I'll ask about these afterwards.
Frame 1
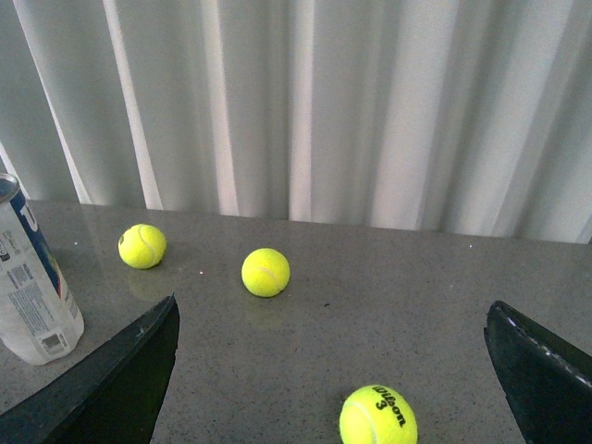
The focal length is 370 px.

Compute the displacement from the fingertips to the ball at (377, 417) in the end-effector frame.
6.0 cm to the right, 22.1 cm down and 10.9 cm forward, gripper frame.
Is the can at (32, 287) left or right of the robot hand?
It's left for the can at (32, 287).
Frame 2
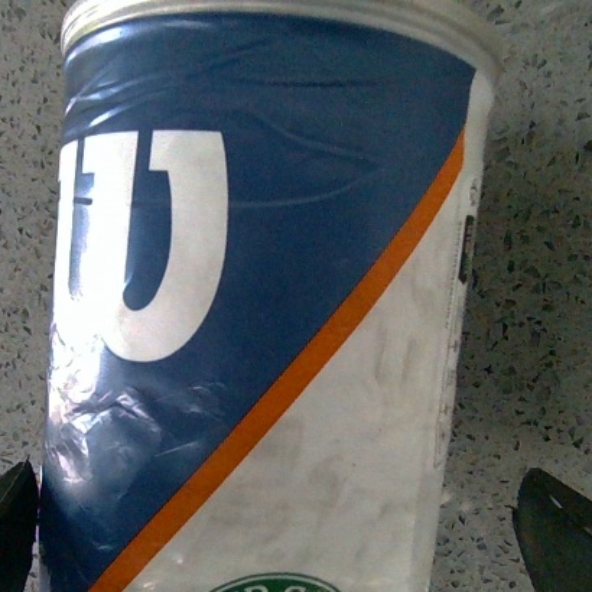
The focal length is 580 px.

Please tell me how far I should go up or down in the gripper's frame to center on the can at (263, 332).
About 3.5 cm up.
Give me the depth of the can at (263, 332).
I'd estimate 7.3 cm.
